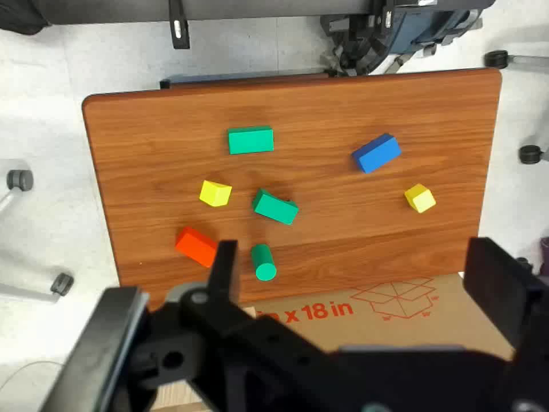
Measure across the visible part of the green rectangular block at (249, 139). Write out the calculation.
Real size ≈ 6.0 cm
Edge pixels: (229, 141), (273, 138)
Apparent size = sqrt((273 - 229)^2 + (141 - 138)^2) = 44 px
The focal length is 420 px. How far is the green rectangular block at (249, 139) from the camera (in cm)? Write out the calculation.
Distance = focal length * real size / apparent size = 420 * 6.0 / 44 = 57.3 cm
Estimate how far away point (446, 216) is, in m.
0.701
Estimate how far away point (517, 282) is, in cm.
12.8
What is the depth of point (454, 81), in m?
0.615
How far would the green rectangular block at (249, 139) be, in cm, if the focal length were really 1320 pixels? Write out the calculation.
Distance = focal length * real size / apparent size = 1320 * 6.0 / 44 = 180.0 cm
